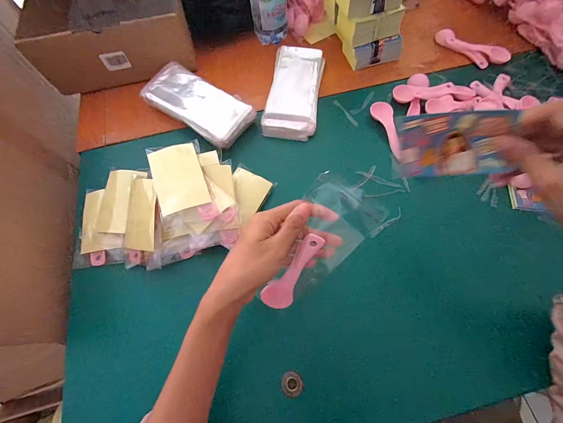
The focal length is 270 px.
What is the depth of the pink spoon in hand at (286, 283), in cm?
29.3
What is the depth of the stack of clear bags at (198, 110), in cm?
46.7
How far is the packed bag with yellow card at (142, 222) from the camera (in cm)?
36.5
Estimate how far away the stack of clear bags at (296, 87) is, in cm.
49.0
